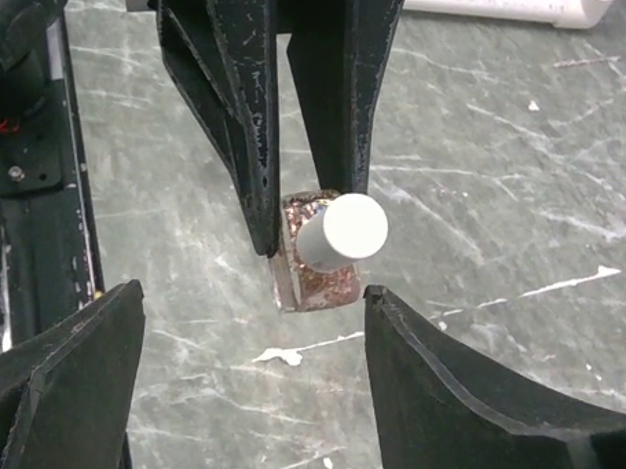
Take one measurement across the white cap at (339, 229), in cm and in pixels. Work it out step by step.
Physical size ≈ 1.4 cm
Opposite edges: (327, 205), (355, 260)
Size in the image = √((355 − 327)² + (260 − 205)²) = 62 px
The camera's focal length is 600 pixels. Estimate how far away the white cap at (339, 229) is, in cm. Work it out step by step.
Distance from the camera = focal length × physical size / size in the image = 600 × 1.4 / 62 = 13.5 cm
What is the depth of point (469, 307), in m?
0.490
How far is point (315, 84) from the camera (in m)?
0.182
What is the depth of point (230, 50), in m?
0.150
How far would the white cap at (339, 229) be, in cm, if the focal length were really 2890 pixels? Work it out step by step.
Distance from the camera = focal length × physical size / size in the image = 2890 × 1.4 / 62 = 65.3 cm
